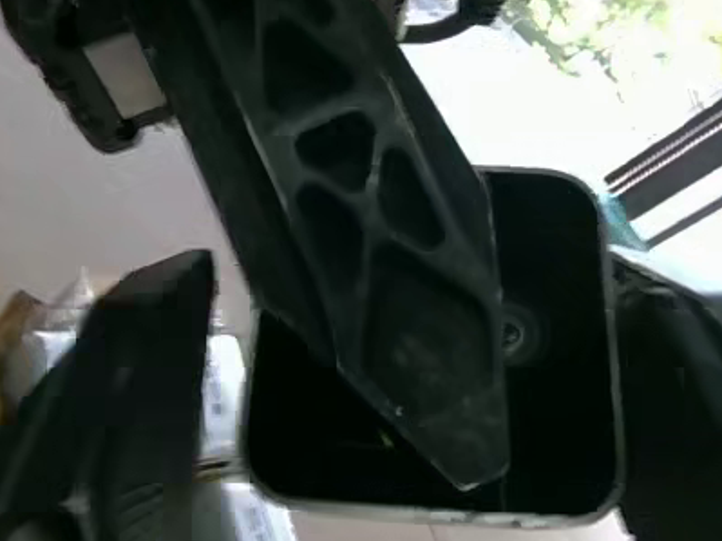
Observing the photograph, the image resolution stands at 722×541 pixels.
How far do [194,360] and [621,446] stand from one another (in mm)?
53

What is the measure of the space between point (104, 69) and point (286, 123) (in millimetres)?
42

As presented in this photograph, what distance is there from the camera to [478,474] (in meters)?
0.077

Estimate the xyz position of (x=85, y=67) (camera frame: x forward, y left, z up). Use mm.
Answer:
(98, 39, 29)

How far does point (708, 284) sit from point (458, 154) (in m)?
0.033

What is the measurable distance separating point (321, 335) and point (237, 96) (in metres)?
0.026

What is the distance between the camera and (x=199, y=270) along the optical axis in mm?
100

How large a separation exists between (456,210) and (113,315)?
40 mm

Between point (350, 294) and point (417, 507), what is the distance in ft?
0.090

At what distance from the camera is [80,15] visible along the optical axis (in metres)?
0.088

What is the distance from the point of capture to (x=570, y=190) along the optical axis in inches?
3.69

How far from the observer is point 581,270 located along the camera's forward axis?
91 millimetres

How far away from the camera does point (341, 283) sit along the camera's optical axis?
7.2cm

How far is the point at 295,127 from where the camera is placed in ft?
0.239

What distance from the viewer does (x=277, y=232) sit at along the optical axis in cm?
7.2

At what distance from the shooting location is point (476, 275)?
0.246 feet

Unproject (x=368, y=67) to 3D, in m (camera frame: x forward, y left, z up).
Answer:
(0.075, -0.001, 0.022)

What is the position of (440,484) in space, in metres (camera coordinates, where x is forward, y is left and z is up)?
(0.083, -0.009, -0.024)
